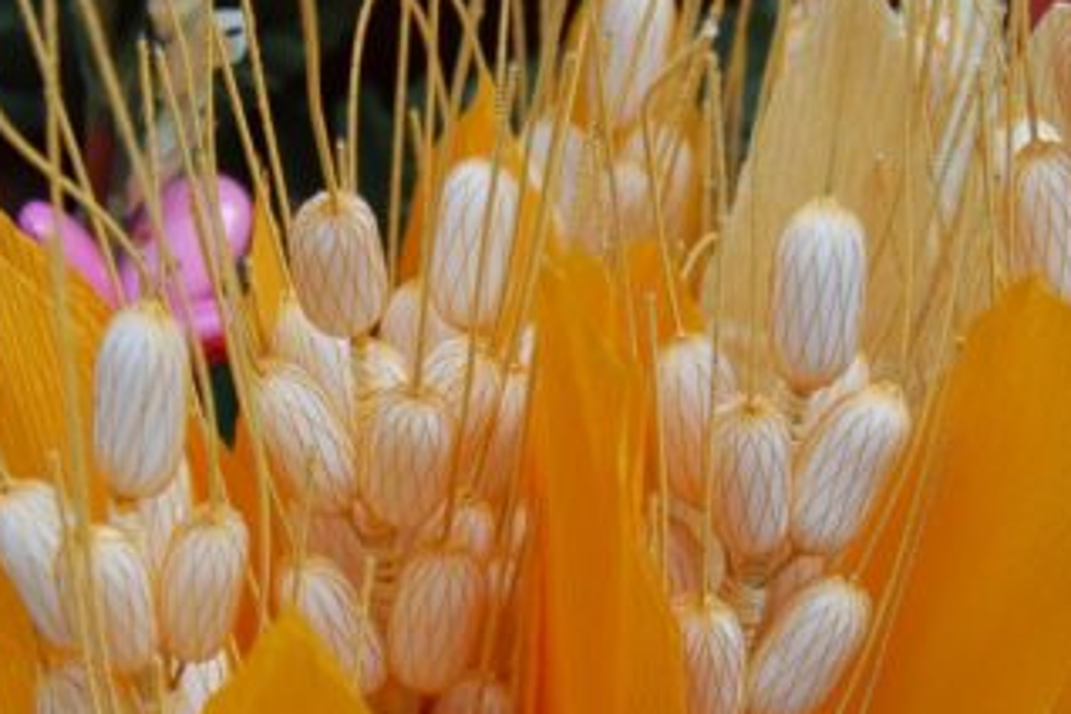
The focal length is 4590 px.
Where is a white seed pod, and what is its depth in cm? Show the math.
Pixel: (139, 399)
Opposite edges: (136, 496), (146, 301)
Size in pixels = √((146 - 136)² + (496 - 301)²) = 195 px
Real size ≈ 2.0 cm
Depth = focal length · real size / size in pixels = 4590 · 2.0 / 195 = 47.1 cm
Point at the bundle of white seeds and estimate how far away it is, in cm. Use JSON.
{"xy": [412, 493], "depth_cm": 49.2}
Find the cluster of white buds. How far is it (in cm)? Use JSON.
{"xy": [772, 570], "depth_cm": 48.9}
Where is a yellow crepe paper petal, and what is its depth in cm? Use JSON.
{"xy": [611, 712], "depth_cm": 48.1}
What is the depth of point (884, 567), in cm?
50.2
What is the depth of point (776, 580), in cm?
49.0
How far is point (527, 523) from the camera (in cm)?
50.6
